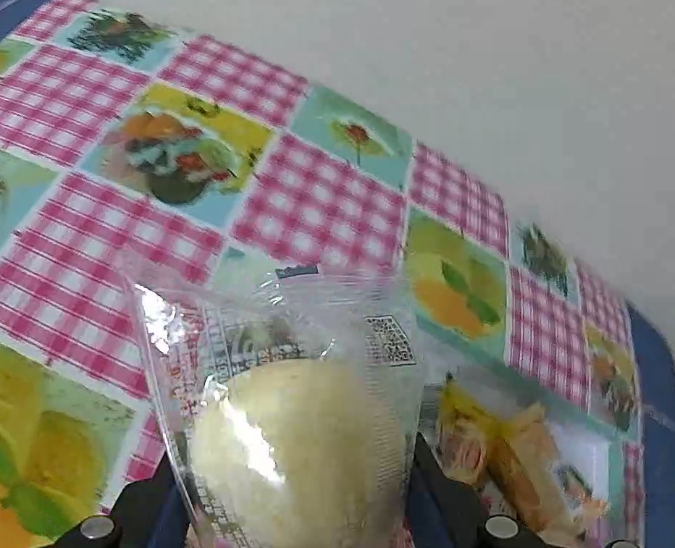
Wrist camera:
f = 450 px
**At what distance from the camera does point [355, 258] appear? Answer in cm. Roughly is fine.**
33

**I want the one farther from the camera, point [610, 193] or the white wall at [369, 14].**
point [610, 193]

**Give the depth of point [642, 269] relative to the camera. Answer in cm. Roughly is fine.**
51

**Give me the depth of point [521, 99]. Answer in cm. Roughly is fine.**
40

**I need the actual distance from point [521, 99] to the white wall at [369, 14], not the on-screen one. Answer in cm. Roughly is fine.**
17

